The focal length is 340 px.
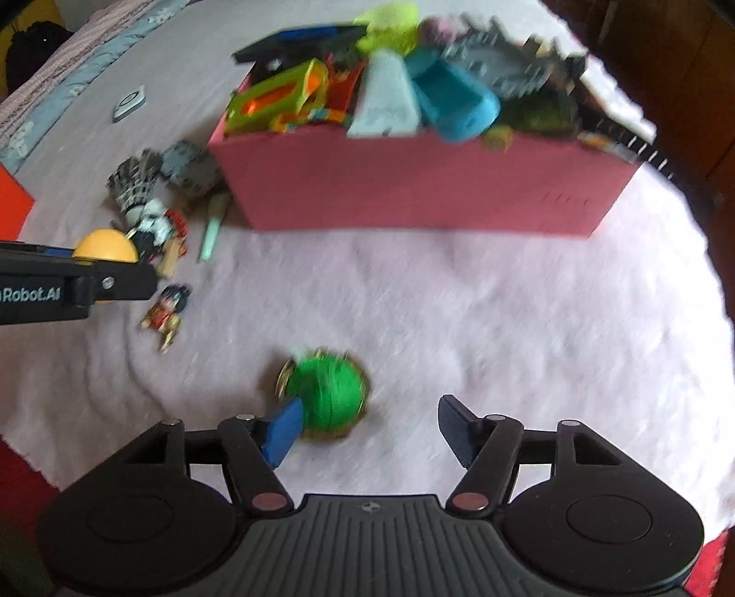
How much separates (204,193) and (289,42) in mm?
142

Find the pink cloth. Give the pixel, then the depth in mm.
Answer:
[506,321], 211 mm

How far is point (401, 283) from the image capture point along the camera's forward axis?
22.5 cm

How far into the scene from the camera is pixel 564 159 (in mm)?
163

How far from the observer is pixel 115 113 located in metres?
0.36

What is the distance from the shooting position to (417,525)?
51 mm

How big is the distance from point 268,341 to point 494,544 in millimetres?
192

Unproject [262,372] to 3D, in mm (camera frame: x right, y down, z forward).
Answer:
(-68, 33, 207)

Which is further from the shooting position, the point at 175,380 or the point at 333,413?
the point at 175,380

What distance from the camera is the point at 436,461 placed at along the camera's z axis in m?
0.18

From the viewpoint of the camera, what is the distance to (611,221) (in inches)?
9.26

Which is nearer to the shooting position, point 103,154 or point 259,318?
point 259,318

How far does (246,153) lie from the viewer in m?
0.17

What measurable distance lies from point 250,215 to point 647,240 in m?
0.34

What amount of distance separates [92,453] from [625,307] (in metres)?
0.43

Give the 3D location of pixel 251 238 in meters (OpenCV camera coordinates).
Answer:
(-0.091, -0.063, 0.247)

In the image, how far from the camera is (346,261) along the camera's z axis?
23.4 centimetres

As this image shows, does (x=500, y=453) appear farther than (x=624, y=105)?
No

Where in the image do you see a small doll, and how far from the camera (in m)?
[166, 317], 0.216 m
